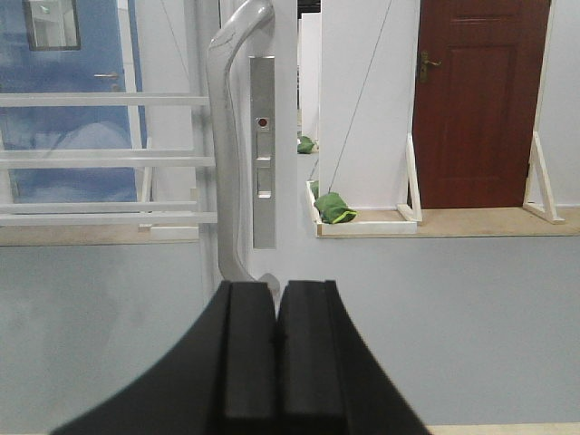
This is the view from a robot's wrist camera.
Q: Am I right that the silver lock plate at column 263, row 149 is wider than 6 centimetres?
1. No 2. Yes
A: 1
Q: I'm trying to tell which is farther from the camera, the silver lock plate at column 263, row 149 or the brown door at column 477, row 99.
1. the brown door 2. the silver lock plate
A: 1
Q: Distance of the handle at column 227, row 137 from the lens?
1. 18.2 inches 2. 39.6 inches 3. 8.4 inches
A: 1
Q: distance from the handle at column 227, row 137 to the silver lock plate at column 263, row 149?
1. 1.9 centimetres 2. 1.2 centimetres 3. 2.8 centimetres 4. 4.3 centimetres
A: 4
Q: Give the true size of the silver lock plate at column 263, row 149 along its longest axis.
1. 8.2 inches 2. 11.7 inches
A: 1
